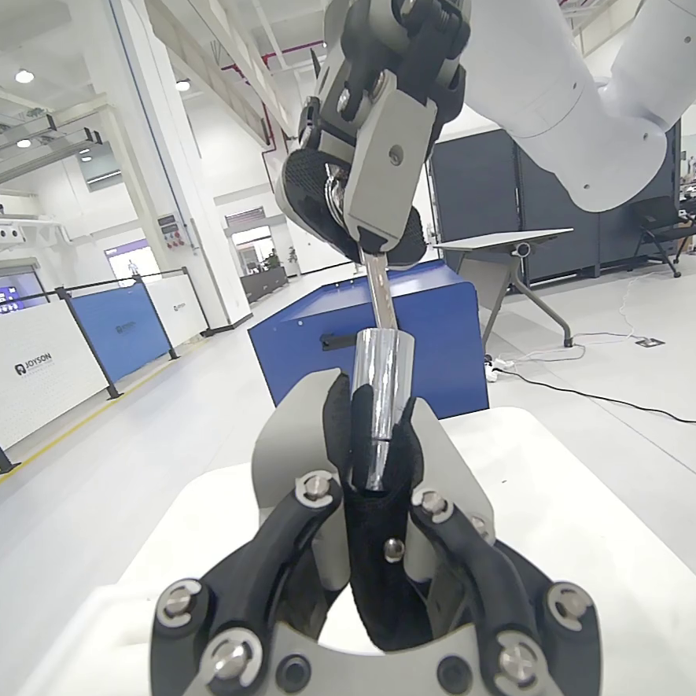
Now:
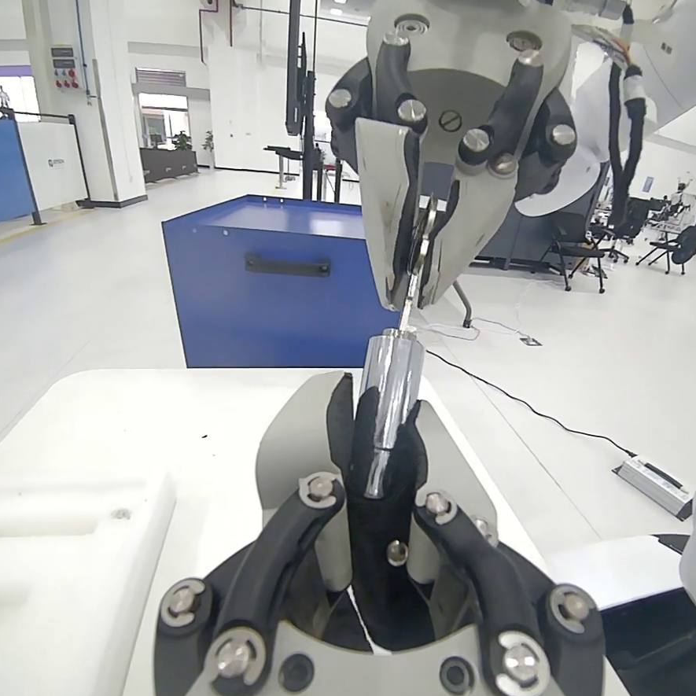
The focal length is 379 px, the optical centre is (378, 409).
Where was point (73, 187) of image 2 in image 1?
[196, 322]
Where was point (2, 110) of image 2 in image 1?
[134, 277]
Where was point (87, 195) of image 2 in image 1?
[207, 326]
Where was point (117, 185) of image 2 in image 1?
[228, 312]
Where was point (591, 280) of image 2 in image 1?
out of view
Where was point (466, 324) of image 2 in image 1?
[568, 343]
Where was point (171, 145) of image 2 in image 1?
[263, 267]
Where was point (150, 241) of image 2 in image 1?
hidden
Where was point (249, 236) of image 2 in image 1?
[321, 319]
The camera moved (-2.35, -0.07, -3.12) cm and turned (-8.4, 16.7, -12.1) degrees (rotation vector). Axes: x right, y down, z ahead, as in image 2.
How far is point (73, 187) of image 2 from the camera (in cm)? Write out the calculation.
Match in image 1: (196, 322)
Lens distortion: too large to triangulate
Estimated depth: about 470.6 cm
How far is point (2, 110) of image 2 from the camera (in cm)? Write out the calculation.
Match in image 1: (134, 277)
Lens distortion: too large to triangulate
Estimated depth: about 332.3 cm
